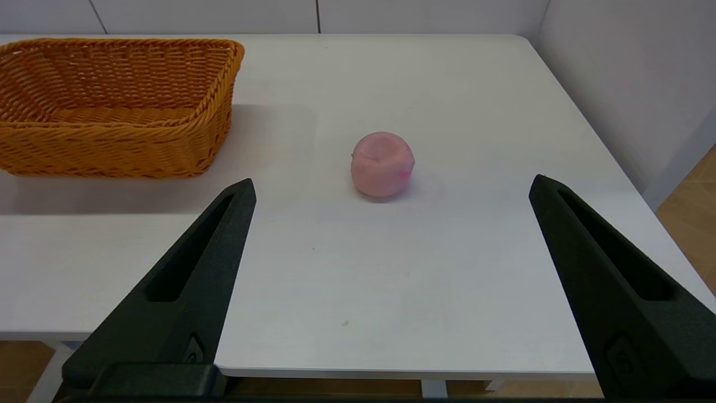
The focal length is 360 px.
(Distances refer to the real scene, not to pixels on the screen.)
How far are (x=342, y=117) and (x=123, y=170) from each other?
244 mm

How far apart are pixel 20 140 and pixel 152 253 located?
156 mm

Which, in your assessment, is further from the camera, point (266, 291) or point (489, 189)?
point (489, 189)

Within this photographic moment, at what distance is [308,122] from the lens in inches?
17.43

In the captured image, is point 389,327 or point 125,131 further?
point 125,131

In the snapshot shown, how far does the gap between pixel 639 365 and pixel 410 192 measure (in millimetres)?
281

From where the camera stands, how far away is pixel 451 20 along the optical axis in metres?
0.632

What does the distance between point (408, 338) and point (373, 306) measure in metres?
0.034

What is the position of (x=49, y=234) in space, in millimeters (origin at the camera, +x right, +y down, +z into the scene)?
(-273, 27, 317)

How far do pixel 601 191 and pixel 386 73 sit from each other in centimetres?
32.8

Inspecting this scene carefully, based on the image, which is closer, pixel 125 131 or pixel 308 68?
pixel 125 131

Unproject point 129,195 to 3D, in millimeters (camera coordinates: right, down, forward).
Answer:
(-225, -8, 352)

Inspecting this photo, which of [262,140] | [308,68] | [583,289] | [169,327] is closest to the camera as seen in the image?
[169,327]

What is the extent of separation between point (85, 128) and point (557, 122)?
49.3 centimetres

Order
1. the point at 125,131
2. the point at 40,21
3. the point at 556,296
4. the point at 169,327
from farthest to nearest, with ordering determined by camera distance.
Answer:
the point at 40,21, the point at 125,131, the point at 556,296, the point at 169,327

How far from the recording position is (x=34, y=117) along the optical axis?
436mm

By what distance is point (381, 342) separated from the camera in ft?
0.802

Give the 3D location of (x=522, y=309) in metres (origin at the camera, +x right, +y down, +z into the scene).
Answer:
(0.118, 0.076, 0.260)

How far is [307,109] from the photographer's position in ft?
1.525

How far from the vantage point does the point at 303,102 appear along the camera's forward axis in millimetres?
477

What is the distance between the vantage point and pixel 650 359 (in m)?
0.071

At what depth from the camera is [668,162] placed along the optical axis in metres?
0.341

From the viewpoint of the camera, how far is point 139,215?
333 mm
